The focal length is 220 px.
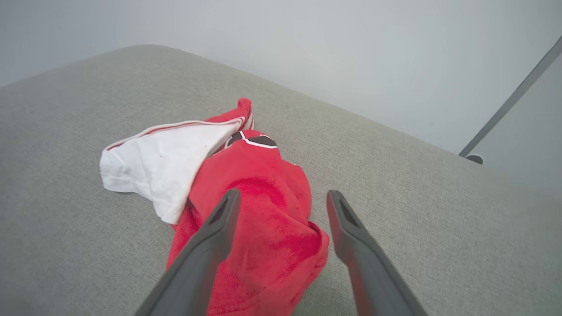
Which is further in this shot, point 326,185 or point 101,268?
point 326,185

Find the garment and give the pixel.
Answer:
(258, 206)

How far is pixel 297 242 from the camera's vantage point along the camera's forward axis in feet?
0.48

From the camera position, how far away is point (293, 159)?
0.971ft

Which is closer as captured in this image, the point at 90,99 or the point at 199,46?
the point at 90,99

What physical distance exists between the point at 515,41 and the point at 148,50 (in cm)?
77.9

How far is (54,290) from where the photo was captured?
178mm

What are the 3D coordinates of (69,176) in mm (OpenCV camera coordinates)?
(-255, 23, 252)

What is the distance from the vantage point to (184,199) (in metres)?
0.19

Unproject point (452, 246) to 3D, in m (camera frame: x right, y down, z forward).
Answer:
(0.194, 0.099, 0.240)

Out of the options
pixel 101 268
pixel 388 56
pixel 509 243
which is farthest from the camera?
pixel 388 56

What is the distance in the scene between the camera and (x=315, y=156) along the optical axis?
0.31 m

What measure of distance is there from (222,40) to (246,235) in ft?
2.15

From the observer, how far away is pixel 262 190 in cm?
16.3

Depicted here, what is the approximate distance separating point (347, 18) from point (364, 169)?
0.39 meters

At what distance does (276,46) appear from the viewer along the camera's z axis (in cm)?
59.9

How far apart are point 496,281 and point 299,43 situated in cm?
58.9

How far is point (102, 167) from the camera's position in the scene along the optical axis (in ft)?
0.73
